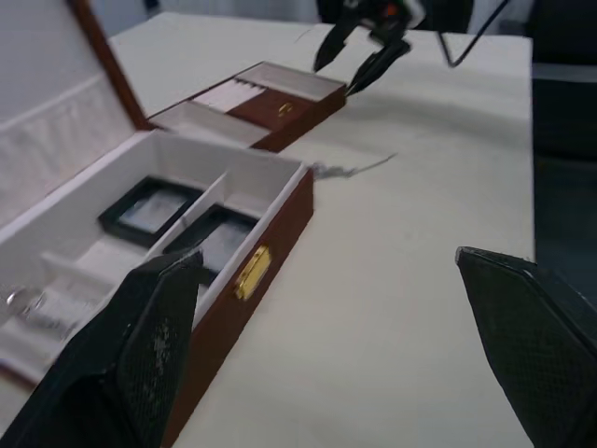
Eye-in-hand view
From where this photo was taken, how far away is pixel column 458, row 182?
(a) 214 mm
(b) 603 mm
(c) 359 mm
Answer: c
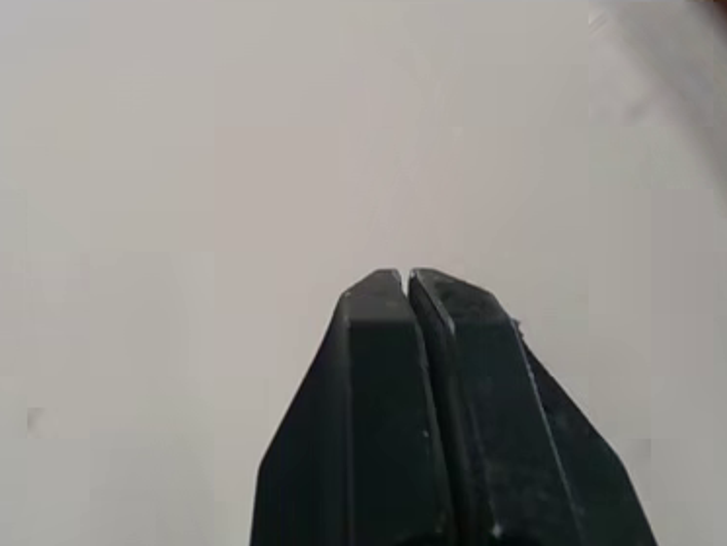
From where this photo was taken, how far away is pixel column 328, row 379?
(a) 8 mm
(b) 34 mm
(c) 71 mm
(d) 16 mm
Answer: c
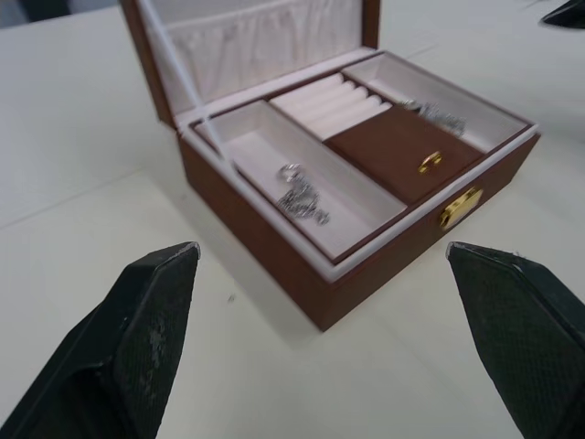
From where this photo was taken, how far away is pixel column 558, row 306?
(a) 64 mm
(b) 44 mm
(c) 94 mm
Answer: a
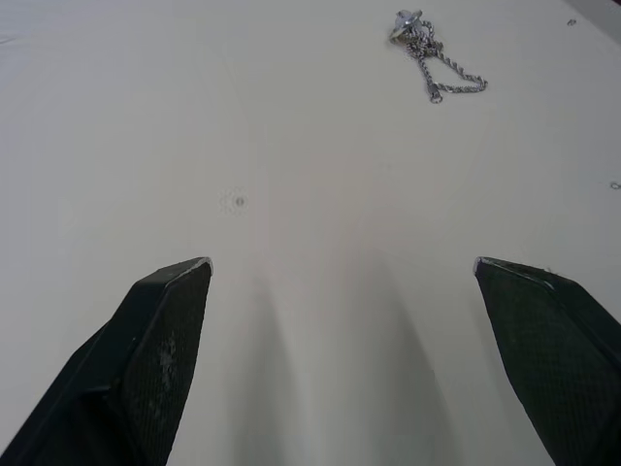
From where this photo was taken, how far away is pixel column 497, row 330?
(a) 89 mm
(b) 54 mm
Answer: a
